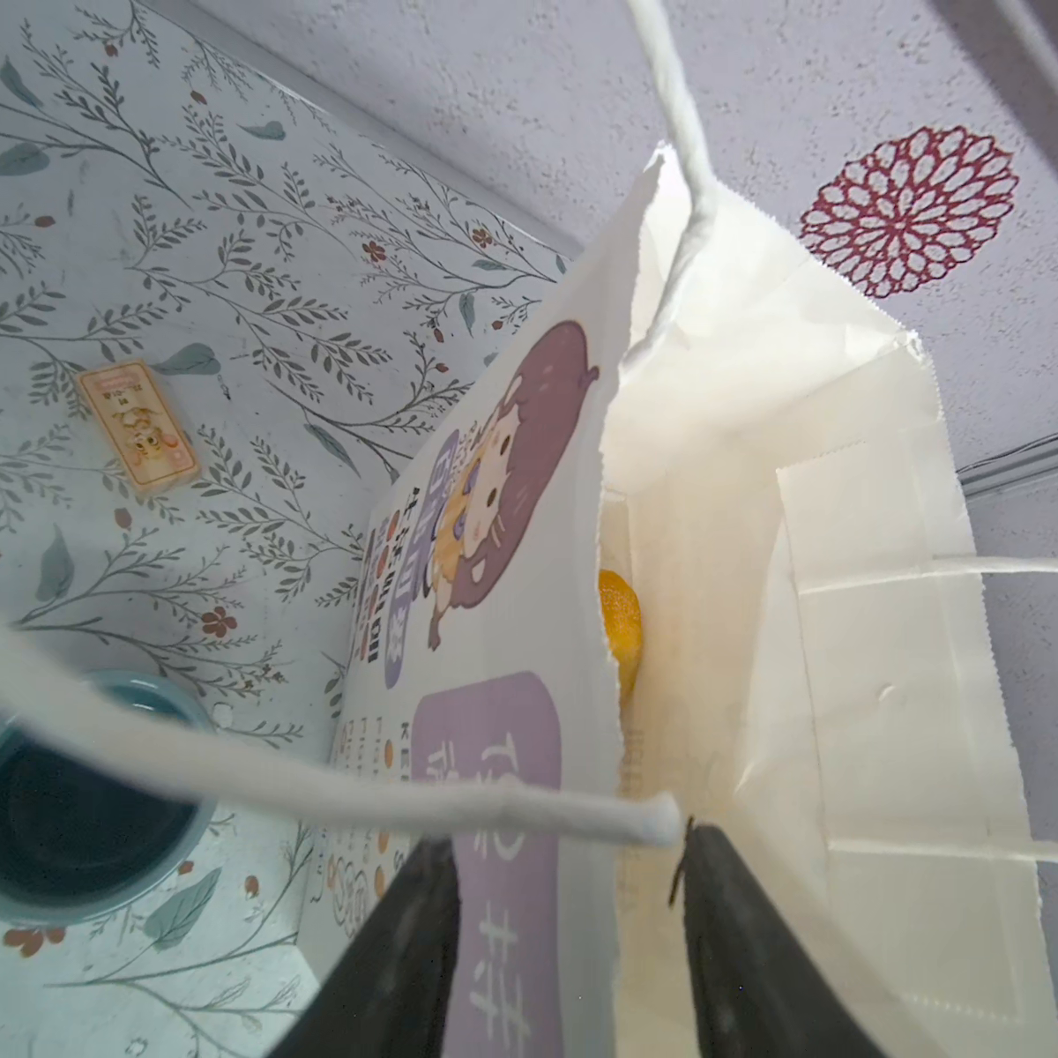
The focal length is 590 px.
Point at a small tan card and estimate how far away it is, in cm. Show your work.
Position in the image: (120, 387)
Edge pixels: (108, 367), (172, 485)
Span in the image = √((172 − 108)² + (485 − 367)²) = 134 px
Actual span ≈ 6.2 cm
Distance from the camera = focal length × actual span / span in the image = 590 × 6.2 / 134 = 27.3 cm
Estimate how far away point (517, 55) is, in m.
0.413
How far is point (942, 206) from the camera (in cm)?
50.0
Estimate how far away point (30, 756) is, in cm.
23.8
